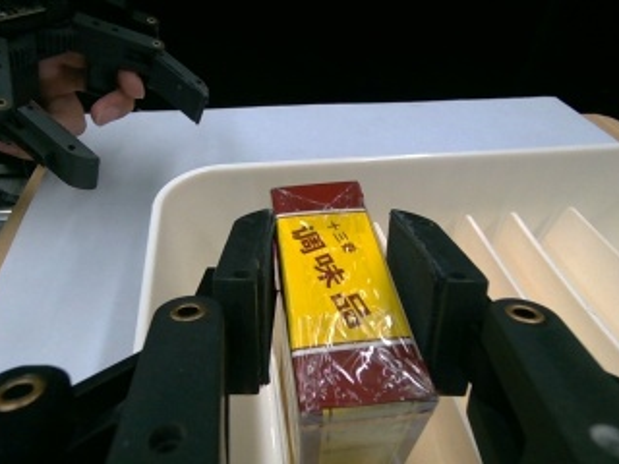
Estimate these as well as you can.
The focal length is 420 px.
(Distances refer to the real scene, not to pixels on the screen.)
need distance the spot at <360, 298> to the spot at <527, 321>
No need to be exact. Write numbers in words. Three centimetres.
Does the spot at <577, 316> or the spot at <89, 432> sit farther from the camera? The spot at <577, 316>.
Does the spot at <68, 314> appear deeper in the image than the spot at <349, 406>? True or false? True.
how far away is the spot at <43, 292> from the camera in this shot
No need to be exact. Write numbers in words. Twenty-four centimetres.
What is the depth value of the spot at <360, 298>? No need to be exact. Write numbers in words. Nine centimetres.
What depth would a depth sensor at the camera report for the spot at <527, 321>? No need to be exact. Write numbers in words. Seven centimetres.
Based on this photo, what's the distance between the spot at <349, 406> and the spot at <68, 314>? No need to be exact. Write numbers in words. Twenty-one centimetres.
